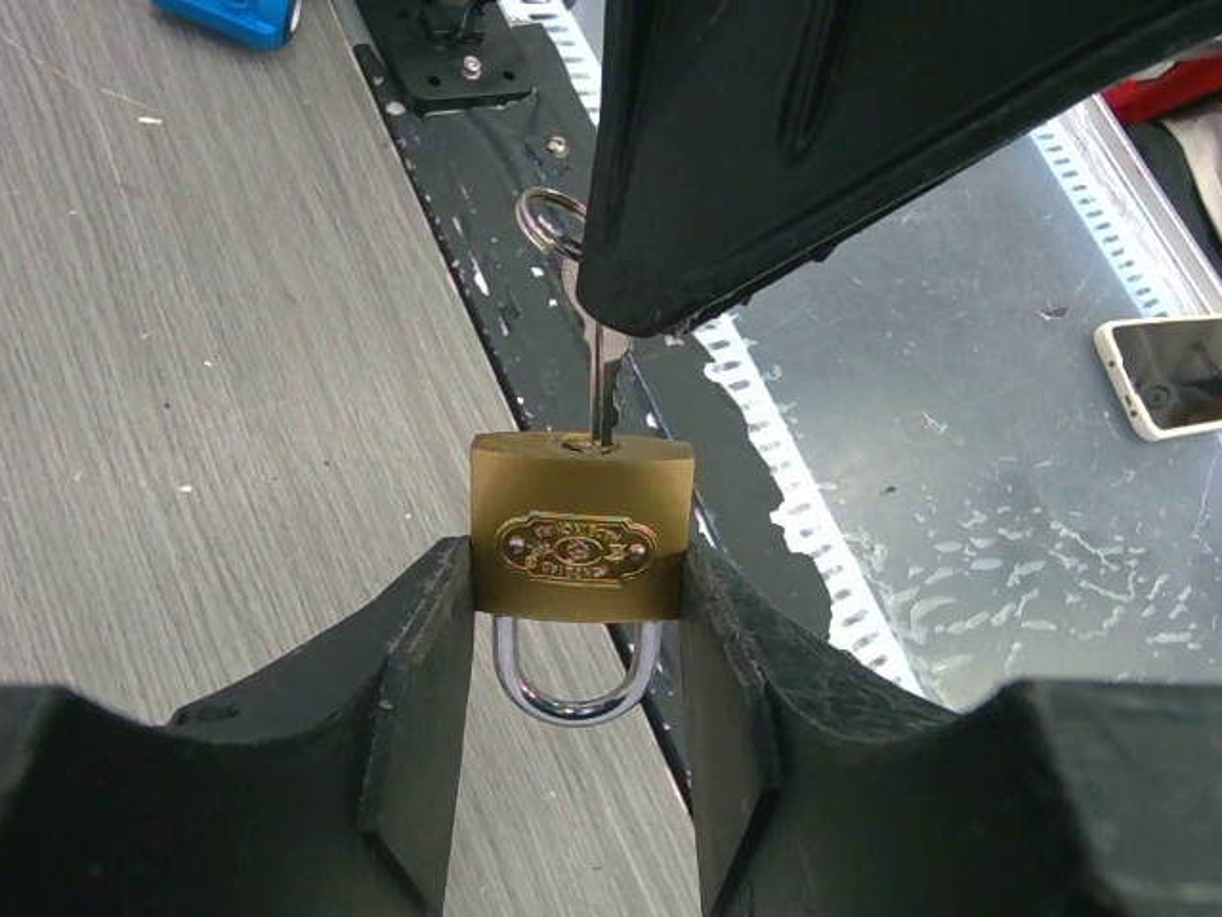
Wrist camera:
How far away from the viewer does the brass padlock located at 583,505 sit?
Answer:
From where the picture was taken, the brass padlock located at 583,505 is about 13.4 centimetres away.
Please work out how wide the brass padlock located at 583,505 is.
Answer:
Width-wise, the brass padlock located at 583,505 comes in at 3.5 centimetres.
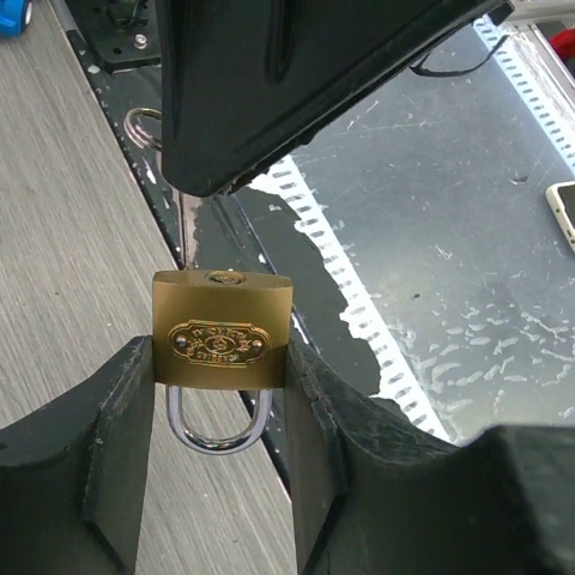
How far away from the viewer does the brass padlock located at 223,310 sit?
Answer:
From where the picture was taken, the brass padlock located at 223,310 is about 13.3 centimetres away.
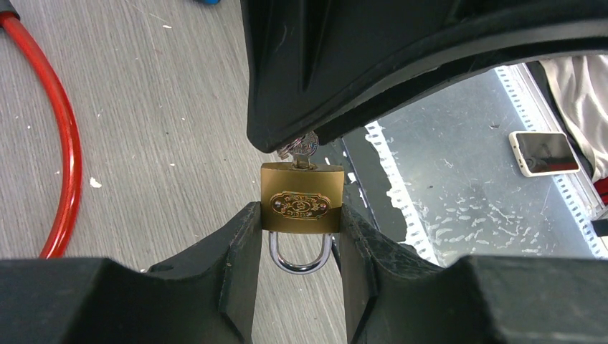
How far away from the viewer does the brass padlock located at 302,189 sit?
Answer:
From where the picture was taken, the brass padlock located at 302,189 is about 13.3 centimetres away.
